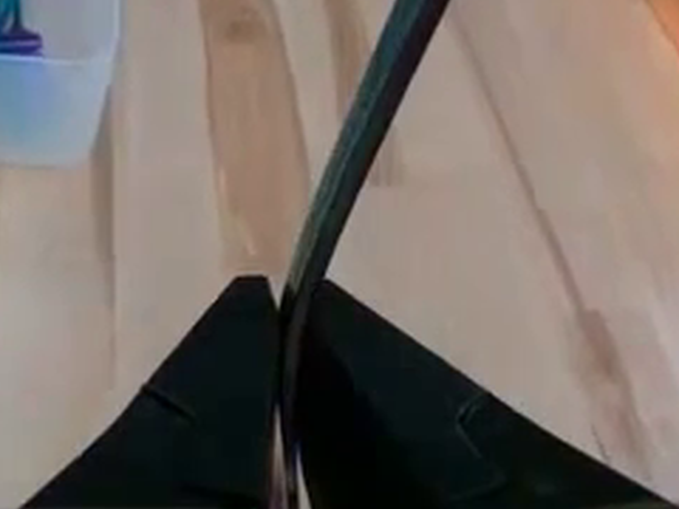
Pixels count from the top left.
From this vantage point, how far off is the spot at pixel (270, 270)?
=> Around 371 mm
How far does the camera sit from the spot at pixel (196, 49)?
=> Around 439 mm
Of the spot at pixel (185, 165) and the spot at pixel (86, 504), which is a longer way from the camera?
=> The spot at pixel (185, 165)
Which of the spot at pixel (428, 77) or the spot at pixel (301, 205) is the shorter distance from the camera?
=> The spot at pixel (301, 205)
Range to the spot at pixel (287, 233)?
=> Around 384 mm
